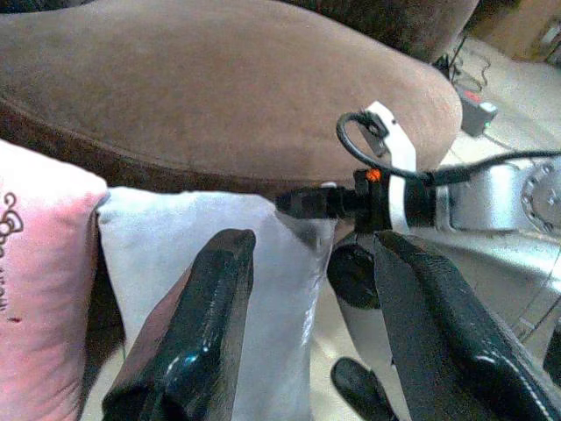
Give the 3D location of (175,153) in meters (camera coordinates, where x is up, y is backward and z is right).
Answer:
(0.058, -0.354, -0.109)

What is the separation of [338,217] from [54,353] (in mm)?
342

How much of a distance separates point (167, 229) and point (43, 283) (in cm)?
12.8

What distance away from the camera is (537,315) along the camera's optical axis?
296 mm

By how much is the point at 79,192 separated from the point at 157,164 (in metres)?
0.074

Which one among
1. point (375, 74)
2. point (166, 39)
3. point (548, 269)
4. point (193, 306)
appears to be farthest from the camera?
point (375, 74)

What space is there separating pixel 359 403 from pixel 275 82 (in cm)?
54.3

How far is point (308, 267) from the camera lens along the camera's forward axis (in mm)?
373

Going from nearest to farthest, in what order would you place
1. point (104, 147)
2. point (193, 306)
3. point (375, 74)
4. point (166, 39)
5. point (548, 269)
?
point (193, 306) → point (548, 269) → point (104, 147) → point (166, 39) → point (375, 74)

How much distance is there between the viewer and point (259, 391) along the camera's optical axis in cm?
39.1

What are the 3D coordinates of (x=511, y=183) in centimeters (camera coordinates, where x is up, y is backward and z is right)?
(1.9, -24.1, 15.4)

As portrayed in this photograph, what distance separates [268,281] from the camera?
0.350 metres

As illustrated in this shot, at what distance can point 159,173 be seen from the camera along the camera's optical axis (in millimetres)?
356

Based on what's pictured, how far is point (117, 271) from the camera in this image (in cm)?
34.0

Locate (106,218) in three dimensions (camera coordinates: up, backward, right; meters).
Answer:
(-0.006, -0.327, -0.165)

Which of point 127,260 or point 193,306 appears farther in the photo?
point 127,260

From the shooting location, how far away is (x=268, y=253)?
1.132 ft

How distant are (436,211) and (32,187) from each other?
0.348 m

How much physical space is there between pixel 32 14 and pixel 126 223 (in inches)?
12.41

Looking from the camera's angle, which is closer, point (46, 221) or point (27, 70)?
point (46, 221)

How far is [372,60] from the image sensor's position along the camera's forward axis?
1.831ft

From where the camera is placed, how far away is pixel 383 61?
574 millimetres

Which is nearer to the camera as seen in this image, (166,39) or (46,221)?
(46,221)
